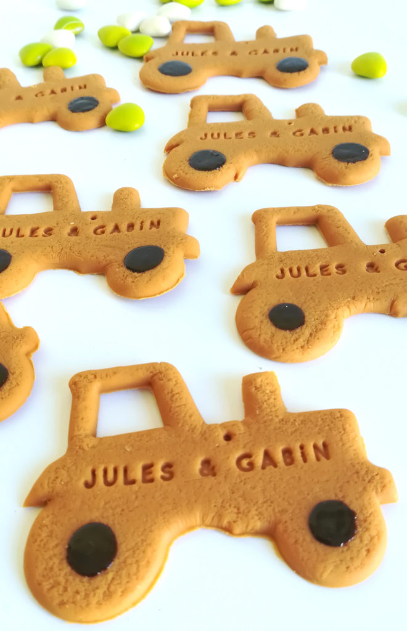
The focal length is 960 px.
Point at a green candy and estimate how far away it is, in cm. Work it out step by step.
Location: (126, 117)
Edges: (106, 121), (143, 114)
Apparent size = sqrt((143 - 106)**2 + (121 - 114)**2) = 38 px
Physical size ~ 1.4 cm
Depth = focal length * physical size / apparent size = 960 * 1.4 / 38 = 35.4 cm
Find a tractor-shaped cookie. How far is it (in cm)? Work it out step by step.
Location: (198, 490)
Edges: (27, 504), (388, 472)
Apparent size = sqrt((388 - 27)**2 + (504 - 472)**2) = 362 px
Physical size ~ 9.9 cm
Depth = focal length * physical size / apparent size = 960 * 9.9 / 362 = 26.3 cm
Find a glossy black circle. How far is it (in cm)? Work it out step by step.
Location: (91, 549)
Edges: (76, 573), (106, 525)
Apparent size = sqrt((106 - 76)**2 + (573 - 525)**2) = 57 px
Physical size ~ 1.5 cm
Depth = focal length * physical size / apparent size = 960 * 1.5 / 57 = 25.3 cm
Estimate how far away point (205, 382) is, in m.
0.287
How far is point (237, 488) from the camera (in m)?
0.263
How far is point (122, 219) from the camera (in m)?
0.327
